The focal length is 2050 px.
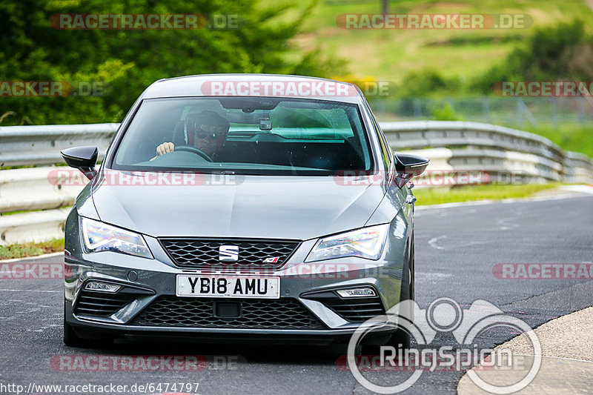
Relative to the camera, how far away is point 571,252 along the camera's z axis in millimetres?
21328

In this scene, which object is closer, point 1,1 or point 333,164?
point 333,164

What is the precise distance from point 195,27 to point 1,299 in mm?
55172

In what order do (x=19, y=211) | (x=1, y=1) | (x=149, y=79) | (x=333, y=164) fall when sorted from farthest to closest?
(x=149, y=79), (x=1, y=1), (x=19, y=211), (x=333, y=164)

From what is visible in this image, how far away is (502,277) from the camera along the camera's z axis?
17703 mm

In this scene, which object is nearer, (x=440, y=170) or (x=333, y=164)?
(x=333, y=164)

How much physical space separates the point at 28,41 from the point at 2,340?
4053 centimetres

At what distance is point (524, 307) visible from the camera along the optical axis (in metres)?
14.6

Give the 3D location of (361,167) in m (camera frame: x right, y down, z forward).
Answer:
(0.39, -0.18, 12.28)

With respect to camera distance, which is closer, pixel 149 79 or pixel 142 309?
pixel 142 309

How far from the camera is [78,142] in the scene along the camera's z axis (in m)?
21.1

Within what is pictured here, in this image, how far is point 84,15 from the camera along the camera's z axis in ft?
185

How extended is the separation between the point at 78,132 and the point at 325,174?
937 cm

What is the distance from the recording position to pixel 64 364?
33.8 feet

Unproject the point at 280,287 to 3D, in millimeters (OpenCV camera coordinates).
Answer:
(-79, 446, 10211)

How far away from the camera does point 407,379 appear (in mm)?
10086

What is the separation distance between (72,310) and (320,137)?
2649 millimetres

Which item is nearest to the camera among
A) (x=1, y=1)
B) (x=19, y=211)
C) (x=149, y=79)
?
(x=19, y=211)

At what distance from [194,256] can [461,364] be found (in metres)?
1.61

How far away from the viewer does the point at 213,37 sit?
68.7m

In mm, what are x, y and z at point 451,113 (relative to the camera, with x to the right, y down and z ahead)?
(5976, -3252, 79062)

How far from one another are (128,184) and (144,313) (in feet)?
4.25

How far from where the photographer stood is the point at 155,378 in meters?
9.71
